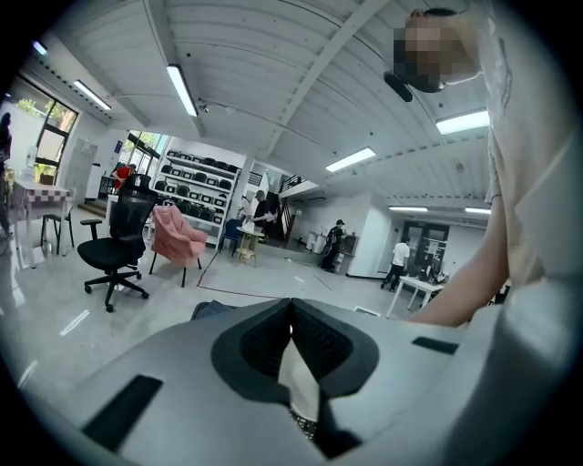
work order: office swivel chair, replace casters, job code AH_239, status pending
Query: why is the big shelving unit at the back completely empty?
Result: it isn't, it's holding lots of dark items
Query: I need the actual distance from the pink chair at pixel (x=178, y=238) to the surface at (x=197, y=150), not the on-screen one.
Result: That's roughly 5.85m.
Query: How far does the surface at (x=296, y=152) lie from the point of view of this shot?
Result: Roughly 3.22m from the viewpoint.
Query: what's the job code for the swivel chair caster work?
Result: AH_239
Query: Which of the surface at (x=197, y=150) and the pink chair at pixel (x=178, y=238) is at the front, depth-wise?
Result: Looks like the pink chair at pixel (x=178, y=238).
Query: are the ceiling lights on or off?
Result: the ceiling lights are on.
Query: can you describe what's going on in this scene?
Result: it's a wide fisheye view of a bright indoor workspace with a pale shiny floor and long ceiling lights. there are chairs, tables and a white shelving unit full of dark items, with a few people standing around in the background. someone in a light top is close to the camera on the right, with their face blurred out.
